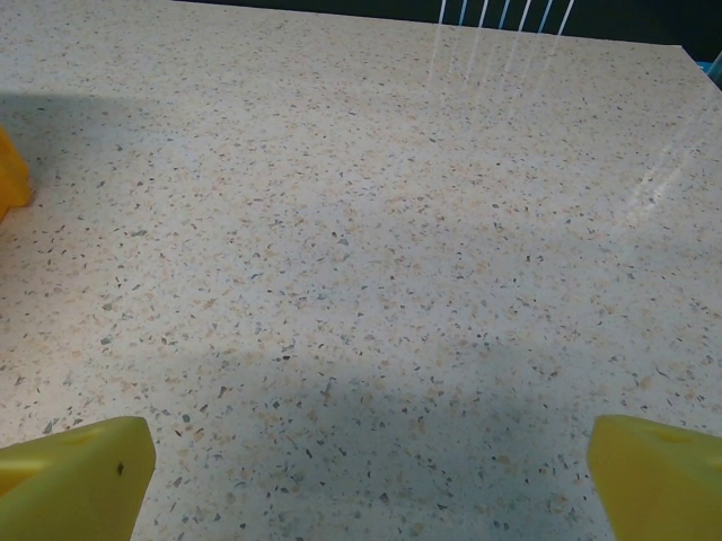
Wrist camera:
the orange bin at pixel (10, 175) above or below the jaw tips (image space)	above
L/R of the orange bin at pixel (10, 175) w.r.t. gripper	left
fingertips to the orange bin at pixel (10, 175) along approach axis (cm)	14.2
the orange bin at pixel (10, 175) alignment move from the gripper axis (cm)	left by 17.2 / up by 2.2
